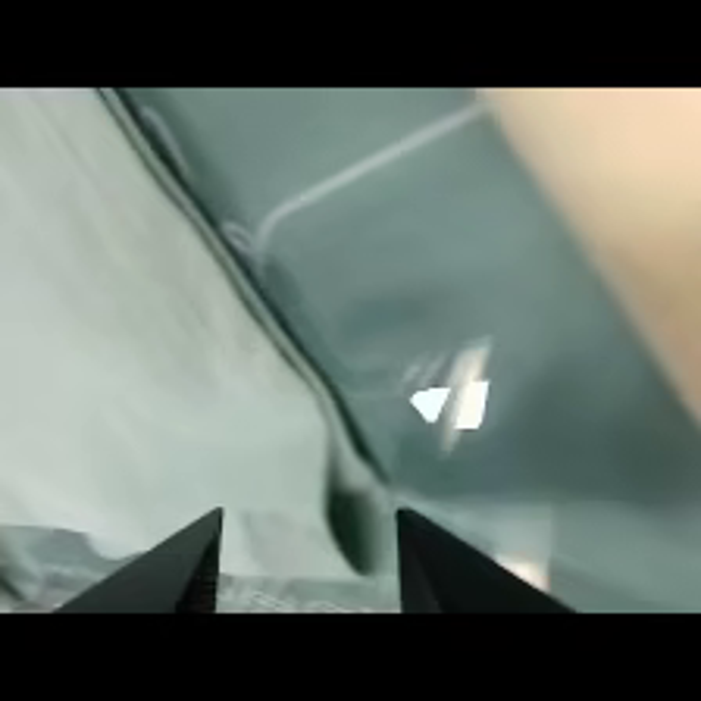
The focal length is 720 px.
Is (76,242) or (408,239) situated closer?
(408,239)

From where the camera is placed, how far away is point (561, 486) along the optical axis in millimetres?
152

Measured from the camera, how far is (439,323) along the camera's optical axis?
141 millimetres

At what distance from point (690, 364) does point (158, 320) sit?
12.7 cm

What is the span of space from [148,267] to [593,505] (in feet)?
0.383

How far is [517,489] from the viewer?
16.1 cm

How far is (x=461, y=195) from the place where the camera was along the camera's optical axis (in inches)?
4.73

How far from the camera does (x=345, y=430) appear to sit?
0.590 ft

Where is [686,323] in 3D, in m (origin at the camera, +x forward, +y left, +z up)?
(0.114, -0.061, 0.010)

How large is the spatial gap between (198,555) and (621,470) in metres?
0.090

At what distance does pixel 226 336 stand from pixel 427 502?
0.066 m

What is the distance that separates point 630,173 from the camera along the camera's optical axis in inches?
4.08

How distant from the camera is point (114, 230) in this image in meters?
0.176

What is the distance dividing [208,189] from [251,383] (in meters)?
0.055

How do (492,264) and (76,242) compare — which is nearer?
(492,264)

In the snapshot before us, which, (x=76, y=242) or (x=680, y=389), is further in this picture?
(x=76, y=242)

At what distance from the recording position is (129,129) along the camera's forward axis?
0.151m

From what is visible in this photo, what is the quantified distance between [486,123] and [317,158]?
0.108ft

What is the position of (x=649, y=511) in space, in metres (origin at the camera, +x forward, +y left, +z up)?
(0.144, -0.069, -0.024)

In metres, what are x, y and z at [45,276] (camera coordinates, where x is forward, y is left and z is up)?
(0.206, 0.074, 0.032)

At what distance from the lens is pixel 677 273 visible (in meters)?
0.109
